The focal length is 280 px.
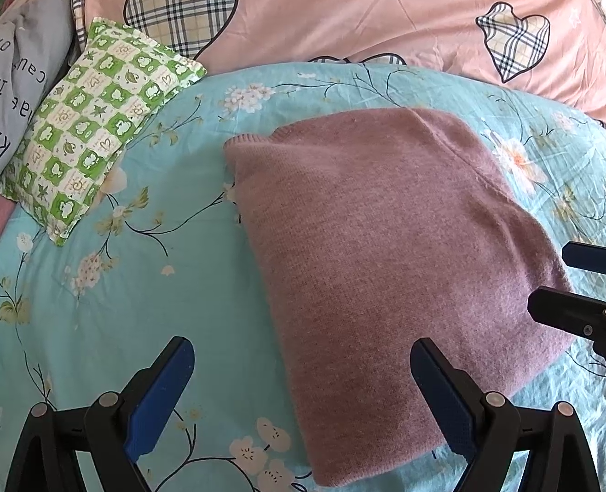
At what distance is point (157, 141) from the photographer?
1.111 feet

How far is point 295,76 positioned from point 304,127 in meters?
0.181

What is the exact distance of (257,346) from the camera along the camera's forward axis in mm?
201

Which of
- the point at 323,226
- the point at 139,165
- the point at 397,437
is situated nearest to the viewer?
the point at 397,437

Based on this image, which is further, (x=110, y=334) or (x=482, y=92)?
(x=482, y=92)

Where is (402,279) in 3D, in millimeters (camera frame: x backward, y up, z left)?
(-170, -21, -63)

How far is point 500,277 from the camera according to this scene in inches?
6.45

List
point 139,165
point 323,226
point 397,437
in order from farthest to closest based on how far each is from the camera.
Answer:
point 139,165
point 323,226
point 397,437

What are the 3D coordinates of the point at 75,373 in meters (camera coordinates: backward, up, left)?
(-0.184, -0.119, 0.219)

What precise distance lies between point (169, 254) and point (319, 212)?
15.8 cm

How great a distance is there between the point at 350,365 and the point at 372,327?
1.01 inches

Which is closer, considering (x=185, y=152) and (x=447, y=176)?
(x=447, y=176)

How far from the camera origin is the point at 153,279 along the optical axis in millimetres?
240

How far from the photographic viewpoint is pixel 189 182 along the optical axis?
30.5cm

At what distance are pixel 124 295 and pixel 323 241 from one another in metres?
0.197

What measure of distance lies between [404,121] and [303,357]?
9.23 inches

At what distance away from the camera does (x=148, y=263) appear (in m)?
0.250

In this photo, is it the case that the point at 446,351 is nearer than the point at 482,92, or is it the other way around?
the point at 446,351

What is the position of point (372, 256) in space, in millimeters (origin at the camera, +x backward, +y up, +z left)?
(-178, -7, -45)

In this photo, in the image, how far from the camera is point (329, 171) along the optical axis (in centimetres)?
21.5

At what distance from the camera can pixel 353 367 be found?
0.497 feet

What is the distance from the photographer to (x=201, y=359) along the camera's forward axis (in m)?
0.196

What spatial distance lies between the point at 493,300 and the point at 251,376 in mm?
178
